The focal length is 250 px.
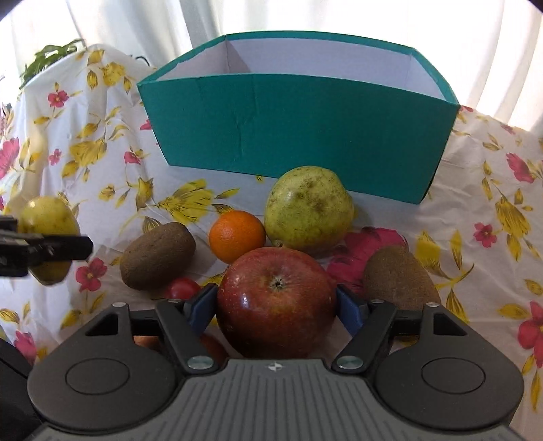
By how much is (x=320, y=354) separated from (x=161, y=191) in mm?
218

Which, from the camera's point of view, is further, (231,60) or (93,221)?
(231,60)

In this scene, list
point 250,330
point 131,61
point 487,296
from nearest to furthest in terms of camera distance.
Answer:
point 250,330, point 487,296, point 131,61

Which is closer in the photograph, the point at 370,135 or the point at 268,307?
the point at 268,307

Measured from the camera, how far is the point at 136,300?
7.04 inches

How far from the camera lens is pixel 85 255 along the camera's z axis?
129 millimetres

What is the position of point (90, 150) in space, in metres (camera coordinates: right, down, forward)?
(-0.290, -0.122, 0.304)

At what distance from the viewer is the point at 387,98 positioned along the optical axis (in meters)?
0.15

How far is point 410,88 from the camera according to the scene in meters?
0.27

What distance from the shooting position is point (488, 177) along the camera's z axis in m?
0.23

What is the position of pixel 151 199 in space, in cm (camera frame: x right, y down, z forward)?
(-12.9, -2.9, 24.2)

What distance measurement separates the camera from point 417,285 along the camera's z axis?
137mm

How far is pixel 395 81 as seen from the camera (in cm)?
29.0

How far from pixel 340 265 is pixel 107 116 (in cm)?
42.5

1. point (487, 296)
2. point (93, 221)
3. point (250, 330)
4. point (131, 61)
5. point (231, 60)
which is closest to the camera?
point (250, 330)

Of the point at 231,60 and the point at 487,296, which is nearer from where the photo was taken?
the point at 487,296

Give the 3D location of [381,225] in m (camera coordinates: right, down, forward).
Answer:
(0.092, -0.003, 0.205)

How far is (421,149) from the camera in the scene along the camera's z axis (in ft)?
0.56

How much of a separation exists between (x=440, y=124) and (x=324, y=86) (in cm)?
9.1

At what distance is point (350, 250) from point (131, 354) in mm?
172

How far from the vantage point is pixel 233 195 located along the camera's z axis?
0.24m

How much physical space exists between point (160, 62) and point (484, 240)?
684mm

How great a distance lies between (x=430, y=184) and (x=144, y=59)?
0.64m
